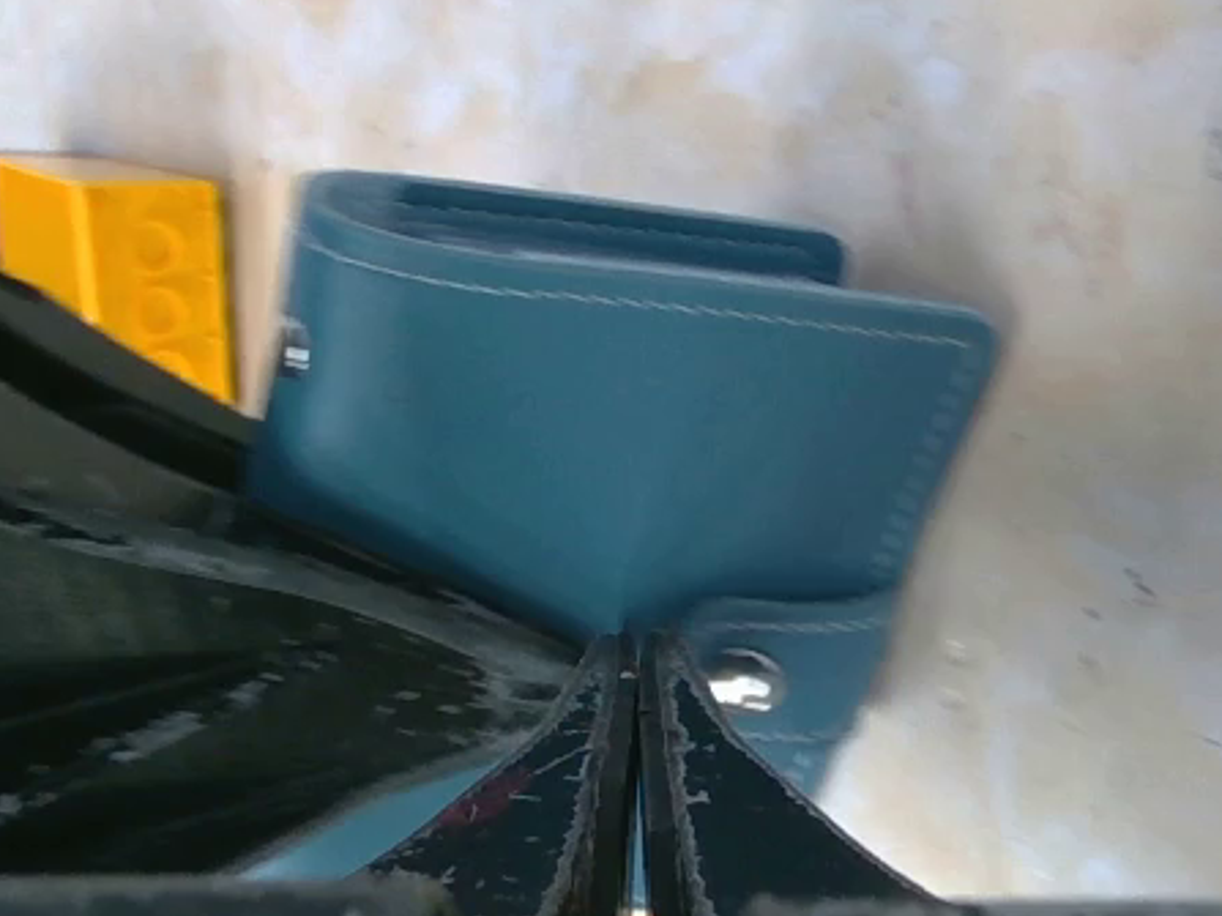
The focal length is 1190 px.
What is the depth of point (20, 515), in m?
0.105
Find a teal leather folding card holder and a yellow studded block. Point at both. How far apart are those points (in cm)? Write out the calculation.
Teal leather folding card holder: pixel (611, 419), depth ≈ 13.0 cm
Yellow studded block: pixel (105, 228), depth ≈ 28.1 cm
Offset in the image plane ≈ 14.0 cm
Depth offset = 28.1 − 13.0 = 15.1 cm
Total distance = √(offset in the image plane² + depth offset²) = √(14.0² + 15.1²) = 20.6 cm
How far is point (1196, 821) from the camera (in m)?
0.132
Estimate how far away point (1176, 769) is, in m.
0.133
